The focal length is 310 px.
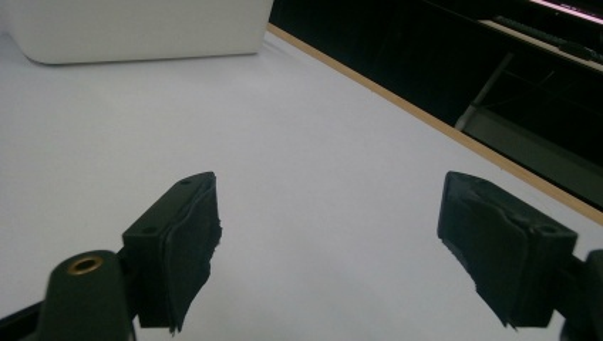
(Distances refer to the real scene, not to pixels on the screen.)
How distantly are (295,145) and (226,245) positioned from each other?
12.9 cm

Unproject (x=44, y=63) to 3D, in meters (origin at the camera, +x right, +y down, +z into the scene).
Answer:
(-0.226, -0.095, 0.271)

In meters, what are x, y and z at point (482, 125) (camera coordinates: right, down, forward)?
(0.953, -0.233, 1.609)

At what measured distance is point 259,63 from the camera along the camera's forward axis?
16.44 inches

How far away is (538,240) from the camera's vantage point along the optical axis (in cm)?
6.5

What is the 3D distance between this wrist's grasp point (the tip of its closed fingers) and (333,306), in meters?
0.10

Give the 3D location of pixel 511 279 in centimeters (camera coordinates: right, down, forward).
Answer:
(4.9, 2.5, 7.1)

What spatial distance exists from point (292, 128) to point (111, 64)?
0.19 meters

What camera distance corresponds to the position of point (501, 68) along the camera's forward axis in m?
1.47

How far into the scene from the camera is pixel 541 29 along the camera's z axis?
1355 millimetres

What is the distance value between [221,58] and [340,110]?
0.543ft

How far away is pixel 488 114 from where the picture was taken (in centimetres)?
158.1

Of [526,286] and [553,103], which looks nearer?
[526,286]

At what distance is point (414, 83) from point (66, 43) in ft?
5.75

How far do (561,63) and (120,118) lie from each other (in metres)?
1.16

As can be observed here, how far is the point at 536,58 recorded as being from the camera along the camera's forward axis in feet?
3.04

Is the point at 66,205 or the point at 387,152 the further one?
the point at 387,152

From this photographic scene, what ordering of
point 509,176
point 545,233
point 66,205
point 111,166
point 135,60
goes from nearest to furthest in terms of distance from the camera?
point 545,233, point 66,205, point 111,166, point 135,60, point 509,176

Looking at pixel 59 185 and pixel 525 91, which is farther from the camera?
pixel 525 91

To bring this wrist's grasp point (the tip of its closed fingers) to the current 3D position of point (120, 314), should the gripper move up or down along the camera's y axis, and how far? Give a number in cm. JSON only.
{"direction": "down", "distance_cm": 1.6}

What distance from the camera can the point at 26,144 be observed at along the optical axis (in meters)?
0.20

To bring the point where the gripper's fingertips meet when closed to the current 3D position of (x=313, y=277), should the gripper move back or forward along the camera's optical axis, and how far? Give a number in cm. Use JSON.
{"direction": "forward", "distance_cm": 7.3}

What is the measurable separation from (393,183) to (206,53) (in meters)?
0.27

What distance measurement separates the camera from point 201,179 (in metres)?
0.09

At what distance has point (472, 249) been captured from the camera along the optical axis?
3.30 inches

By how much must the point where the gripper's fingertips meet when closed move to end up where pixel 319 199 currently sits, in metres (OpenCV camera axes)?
(0.006, 0.016, 0.128)

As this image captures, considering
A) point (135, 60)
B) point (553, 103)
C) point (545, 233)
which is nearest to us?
point (545, 233)
